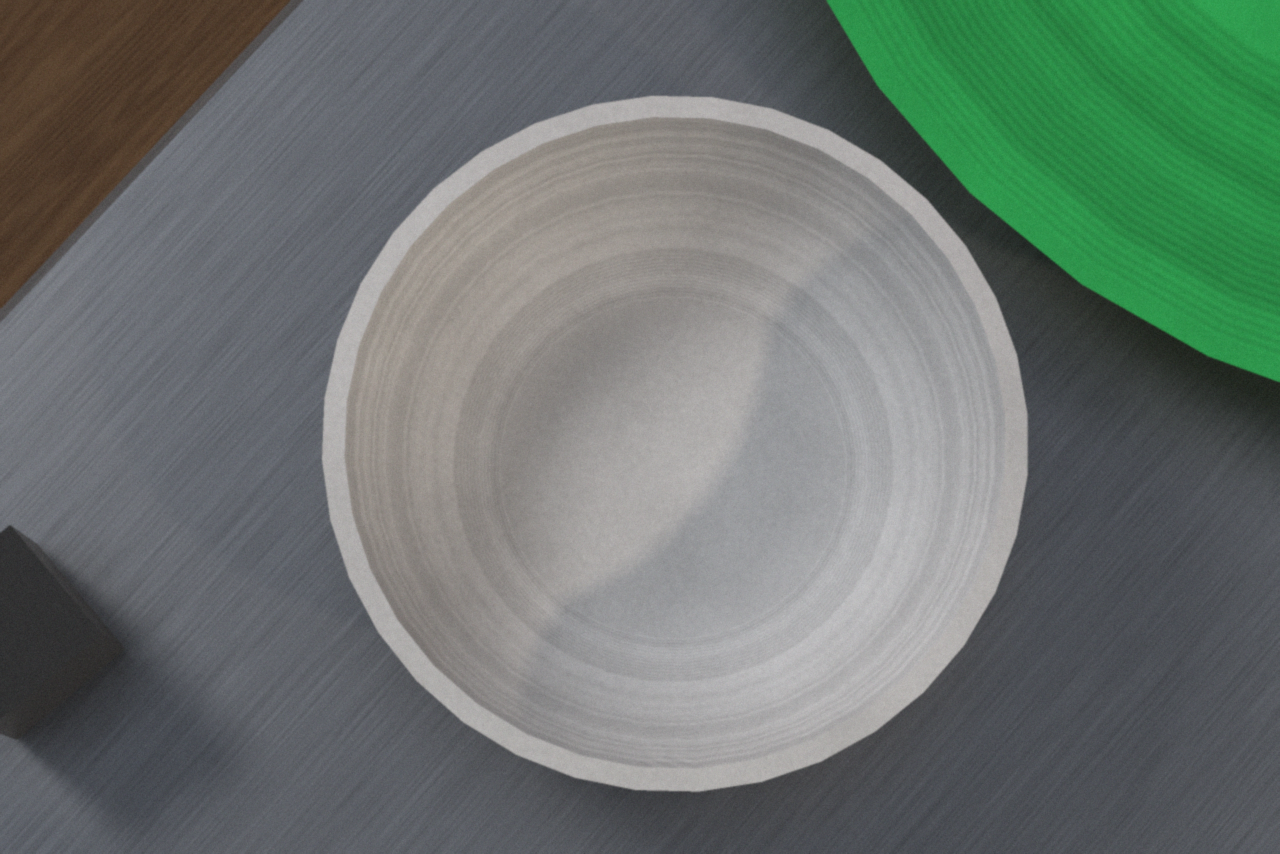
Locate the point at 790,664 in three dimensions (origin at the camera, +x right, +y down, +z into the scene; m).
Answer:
(0.021, 0.033, 0.426)

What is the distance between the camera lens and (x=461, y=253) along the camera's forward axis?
0.427 m

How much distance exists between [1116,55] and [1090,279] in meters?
0.038

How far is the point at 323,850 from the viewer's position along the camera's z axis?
432 mm

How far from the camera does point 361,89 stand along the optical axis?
0.451 m

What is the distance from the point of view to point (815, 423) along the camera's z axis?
0.438 meters

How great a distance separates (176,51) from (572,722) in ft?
3.394

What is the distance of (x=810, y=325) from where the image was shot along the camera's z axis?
1.439 ft

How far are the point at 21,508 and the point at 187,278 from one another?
4.1 centimetres

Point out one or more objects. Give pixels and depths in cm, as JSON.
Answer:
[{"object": "bowl", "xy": [675, 443], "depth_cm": 43.8}]

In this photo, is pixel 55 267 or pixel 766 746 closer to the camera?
pixel 766 746

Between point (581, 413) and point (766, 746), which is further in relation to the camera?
point (581, 413)

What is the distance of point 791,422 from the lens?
0.438 m

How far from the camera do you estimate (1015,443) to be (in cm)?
41.3

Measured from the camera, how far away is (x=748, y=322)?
44.1 cm

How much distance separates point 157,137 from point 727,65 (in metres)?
0.982

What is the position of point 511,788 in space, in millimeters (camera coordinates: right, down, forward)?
(-18, 51, 433)
